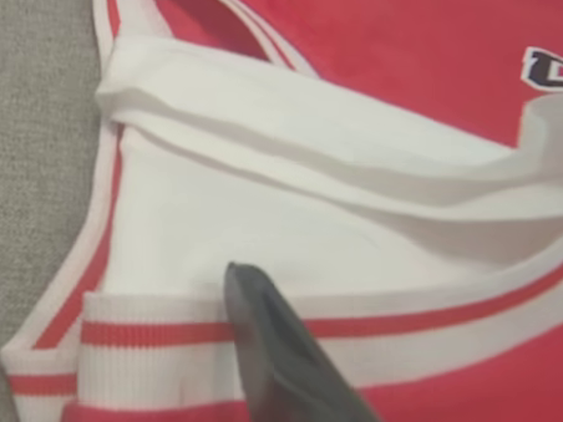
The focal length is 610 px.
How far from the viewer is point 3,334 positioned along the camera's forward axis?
0.349 feet

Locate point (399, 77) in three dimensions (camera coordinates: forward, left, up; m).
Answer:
(0.190, -0.032, 0.038)

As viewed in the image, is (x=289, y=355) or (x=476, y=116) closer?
(x=289, y=355)

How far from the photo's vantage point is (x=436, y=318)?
12.9cm

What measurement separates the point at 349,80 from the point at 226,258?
7.7cm

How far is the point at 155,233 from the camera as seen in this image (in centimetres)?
12.0

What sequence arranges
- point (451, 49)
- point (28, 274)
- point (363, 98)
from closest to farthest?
1. point (28, 274)
2. point (363, 98)
3. point (451, 49)

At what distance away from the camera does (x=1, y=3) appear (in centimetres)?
16.2

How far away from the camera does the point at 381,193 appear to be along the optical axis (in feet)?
0.49

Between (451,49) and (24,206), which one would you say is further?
(451,49)

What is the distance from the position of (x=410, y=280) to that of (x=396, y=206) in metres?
0.02

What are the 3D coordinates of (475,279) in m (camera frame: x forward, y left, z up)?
(0.136, -0.037, -0.014)

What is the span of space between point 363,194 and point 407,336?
3.6 centimetres

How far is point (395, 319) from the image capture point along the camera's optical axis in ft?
0.41

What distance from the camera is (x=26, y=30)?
0.517 feet

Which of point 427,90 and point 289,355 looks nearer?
point 289,355

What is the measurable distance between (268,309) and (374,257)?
51mm

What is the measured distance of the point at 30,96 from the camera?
14.3 cm

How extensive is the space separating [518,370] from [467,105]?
0.09 metres

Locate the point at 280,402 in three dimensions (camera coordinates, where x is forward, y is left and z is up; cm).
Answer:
(8.1, 0.0, -2.5)

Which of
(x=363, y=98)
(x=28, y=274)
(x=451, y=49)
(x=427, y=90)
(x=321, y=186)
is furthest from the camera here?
(x=451, y=49)

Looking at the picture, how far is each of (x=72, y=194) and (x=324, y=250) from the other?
55 millimetres

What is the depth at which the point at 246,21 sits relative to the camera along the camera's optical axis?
17.3 centimetres
